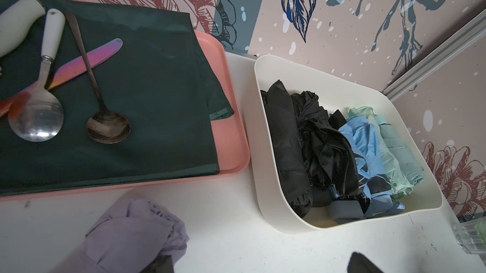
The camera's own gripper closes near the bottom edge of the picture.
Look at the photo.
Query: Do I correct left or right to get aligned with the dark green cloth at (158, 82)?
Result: Left
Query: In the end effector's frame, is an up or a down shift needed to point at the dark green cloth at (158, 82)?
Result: Up
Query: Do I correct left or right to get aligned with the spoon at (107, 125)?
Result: Left
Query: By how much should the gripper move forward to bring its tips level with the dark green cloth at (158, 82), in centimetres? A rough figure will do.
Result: 22cm
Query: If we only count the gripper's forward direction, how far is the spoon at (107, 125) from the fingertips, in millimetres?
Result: 130mm
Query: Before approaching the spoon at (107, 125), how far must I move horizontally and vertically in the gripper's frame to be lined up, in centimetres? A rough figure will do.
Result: 17cm left and 3cm up
